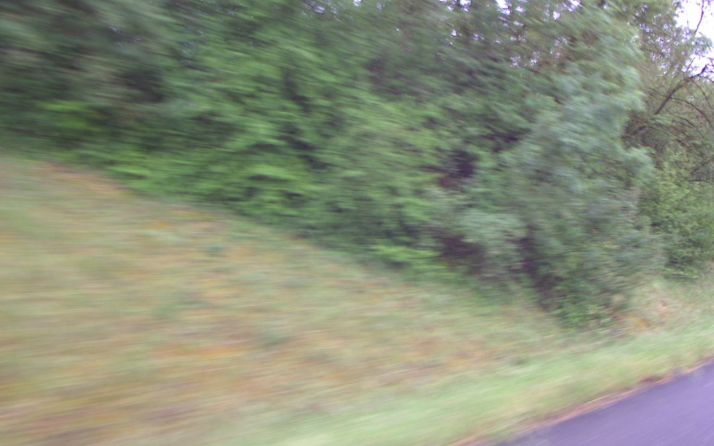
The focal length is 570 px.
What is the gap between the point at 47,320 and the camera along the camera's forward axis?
490 centimetres

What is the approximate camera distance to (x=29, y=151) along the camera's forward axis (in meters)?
7.72

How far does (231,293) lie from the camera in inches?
246

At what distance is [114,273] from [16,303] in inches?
41.2

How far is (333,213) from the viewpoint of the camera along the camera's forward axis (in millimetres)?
8419

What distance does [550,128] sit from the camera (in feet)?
27.2

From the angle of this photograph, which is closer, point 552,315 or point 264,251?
point 264,251

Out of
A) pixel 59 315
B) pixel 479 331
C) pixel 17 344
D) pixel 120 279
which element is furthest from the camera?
pixel 479 331

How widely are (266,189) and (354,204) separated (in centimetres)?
134

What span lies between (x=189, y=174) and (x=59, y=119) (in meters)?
1.94

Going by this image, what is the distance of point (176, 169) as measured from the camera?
25.9 ft

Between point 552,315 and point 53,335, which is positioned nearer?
point 53,335

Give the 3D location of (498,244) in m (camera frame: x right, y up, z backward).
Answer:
(2.12, -0.30, -8.38)

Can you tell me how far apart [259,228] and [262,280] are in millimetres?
1301

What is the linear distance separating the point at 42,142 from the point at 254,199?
9.45 feet

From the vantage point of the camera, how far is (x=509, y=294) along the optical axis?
339 inches

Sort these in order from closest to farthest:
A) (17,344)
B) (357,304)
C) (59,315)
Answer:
(17,344), (59,315), (357,304)

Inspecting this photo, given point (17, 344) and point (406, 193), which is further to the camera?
point (406, 193)

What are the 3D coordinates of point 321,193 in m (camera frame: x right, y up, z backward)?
(-0.51, 0.42, -8.31)

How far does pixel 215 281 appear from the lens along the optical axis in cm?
636

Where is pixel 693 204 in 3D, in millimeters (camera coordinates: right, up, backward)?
(10153, 535, -16791)

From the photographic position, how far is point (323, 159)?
8.01 m

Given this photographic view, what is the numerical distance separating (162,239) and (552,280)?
625 cm
